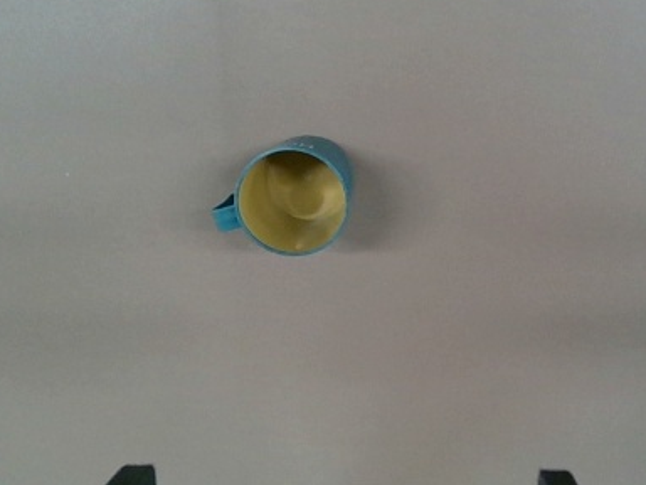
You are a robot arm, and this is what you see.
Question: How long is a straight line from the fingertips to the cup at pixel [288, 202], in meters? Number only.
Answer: 0.422

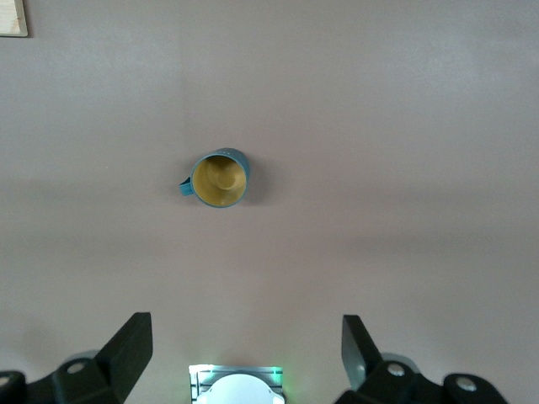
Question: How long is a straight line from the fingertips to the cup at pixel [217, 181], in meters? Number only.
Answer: 0.422

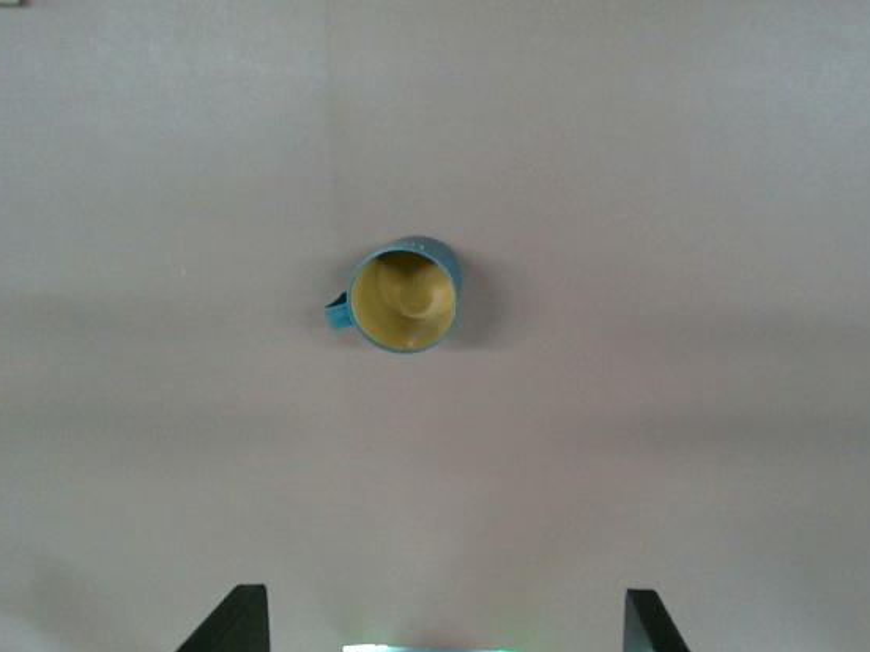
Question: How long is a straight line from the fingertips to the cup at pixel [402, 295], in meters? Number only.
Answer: 0.409

